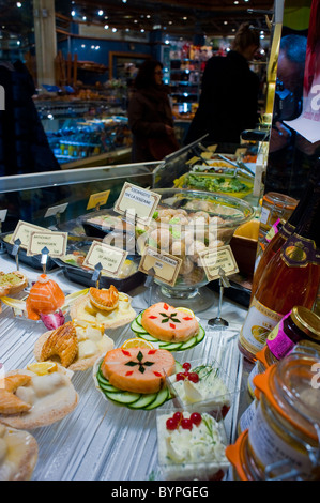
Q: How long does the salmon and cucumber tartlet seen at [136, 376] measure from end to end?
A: 114 mm.
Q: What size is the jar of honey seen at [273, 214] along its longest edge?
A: 106 mm.
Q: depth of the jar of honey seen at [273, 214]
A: 869 mm.
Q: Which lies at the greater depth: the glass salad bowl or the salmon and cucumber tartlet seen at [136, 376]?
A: The glass salad bowl.
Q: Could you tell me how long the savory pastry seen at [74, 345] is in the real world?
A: 113 mm.
